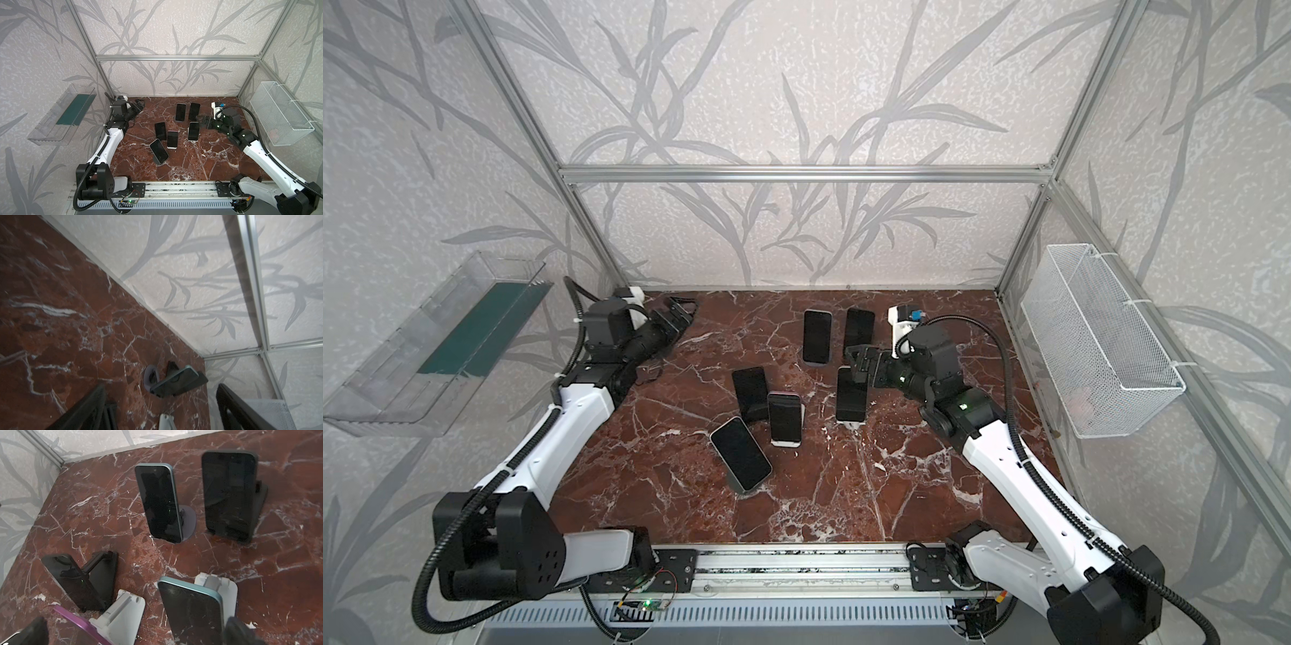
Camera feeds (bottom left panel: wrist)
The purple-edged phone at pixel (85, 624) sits 18 centimeters from the gripper's fingertips.
